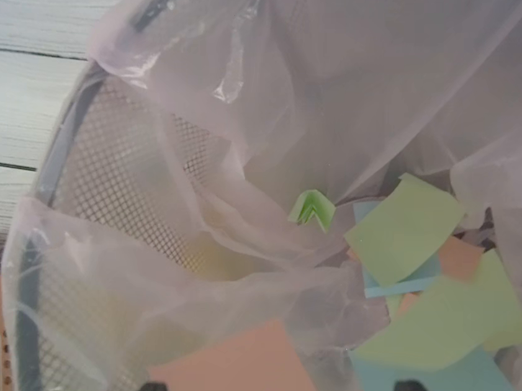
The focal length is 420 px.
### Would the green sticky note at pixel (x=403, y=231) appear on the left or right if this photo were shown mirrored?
Left

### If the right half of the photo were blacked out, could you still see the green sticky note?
No

